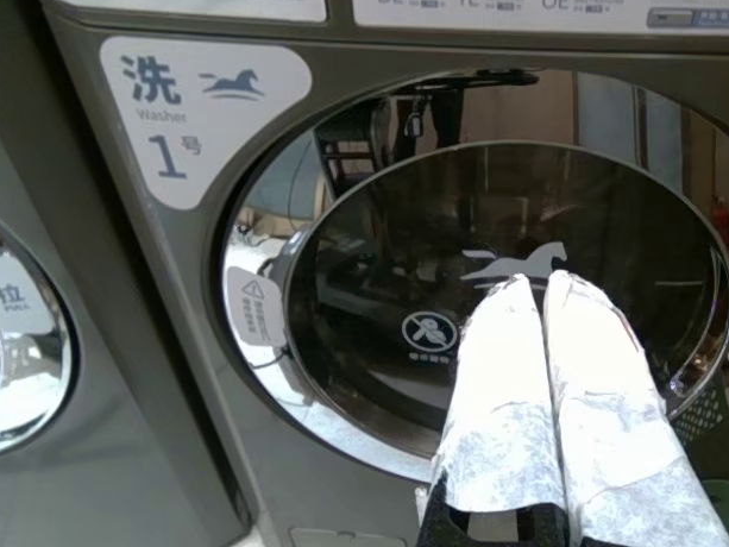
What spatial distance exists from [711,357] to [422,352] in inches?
11.18

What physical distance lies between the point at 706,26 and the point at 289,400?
0.542 meters

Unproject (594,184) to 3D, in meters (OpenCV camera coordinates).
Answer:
(0.181, -0.071, 0.602)

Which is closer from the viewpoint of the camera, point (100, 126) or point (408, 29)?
point (408, 29)

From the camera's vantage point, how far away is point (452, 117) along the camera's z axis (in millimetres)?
568

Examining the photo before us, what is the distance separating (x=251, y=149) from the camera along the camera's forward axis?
61.0 centimetres

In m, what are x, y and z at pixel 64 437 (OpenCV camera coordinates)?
(-0.350, 0.195, 0.964)

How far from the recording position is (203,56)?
1.842 ft

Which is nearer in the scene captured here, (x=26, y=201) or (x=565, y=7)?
(x=565, y=7)

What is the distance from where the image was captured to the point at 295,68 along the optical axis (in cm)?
55.3

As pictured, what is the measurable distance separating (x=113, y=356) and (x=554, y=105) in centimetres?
55.1

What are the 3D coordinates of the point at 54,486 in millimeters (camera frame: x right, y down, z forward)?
(-396, 277, 1048)

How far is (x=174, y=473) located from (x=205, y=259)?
43.2 cm

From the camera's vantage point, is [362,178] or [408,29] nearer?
[408,29]

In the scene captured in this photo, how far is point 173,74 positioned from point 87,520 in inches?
29.85

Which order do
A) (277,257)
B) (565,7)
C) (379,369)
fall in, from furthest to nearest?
1. (379,369)
2. (277,257)
3. (565,7)

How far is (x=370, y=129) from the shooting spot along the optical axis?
0.584 meters

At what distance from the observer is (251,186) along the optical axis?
0.638 metres

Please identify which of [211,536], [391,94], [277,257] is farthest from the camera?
[211,536]

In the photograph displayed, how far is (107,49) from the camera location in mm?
575

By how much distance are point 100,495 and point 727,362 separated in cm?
80.7

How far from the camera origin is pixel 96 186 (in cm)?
73.7

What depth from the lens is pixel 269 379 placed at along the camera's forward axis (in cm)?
81.1
